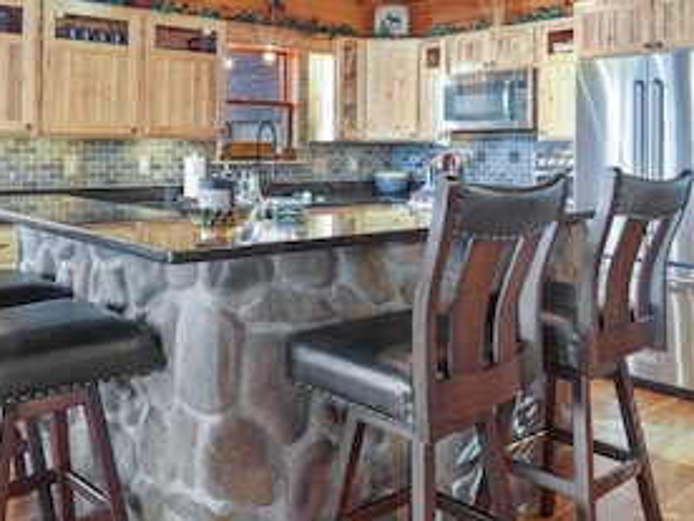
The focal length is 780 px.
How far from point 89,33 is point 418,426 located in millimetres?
3734

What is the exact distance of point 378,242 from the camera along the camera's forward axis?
6.80 ft

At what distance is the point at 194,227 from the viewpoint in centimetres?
220

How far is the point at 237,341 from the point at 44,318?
53 centimetres

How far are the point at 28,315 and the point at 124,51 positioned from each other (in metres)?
3.01

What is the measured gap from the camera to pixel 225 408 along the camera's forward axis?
200cm

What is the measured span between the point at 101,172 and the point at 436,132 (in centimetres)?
246

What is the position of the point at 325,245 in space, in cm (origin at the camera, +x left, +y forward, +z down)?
(5, 193, -4)

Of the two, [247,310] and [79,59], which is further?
[79,59]

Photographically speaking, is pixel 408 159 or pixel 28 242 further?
pixel 408 159

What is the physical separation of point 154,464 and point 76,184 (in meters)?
3.16

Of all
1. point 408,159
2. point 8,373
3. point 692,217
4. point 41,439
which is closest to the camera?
point 8,373

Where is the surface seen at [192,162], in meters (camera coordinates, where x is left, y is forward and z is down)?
(0.55, 2.76, -0.36)

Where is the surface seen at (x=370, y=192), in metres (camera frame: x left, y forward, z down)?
(-0.20, 6.49, -0.59)

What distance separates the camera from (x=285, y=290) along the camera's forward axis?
210 centimetres

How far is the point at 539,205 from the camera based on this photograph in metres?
1.75

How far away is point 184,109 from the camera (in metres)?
5.05

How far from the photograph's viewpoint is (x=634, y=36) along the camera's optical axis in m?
4.16

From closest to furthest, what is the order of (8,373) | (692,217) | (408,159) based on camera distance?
(8,373) < (692,217) < (408,159)

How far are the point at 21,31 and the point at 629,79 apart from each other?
3.43 metres

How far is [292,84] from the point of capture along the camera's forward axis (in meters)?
5.87

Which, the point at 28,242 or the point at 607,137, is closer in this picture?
the point at 28,242

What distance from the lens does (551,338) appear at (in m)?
2.28
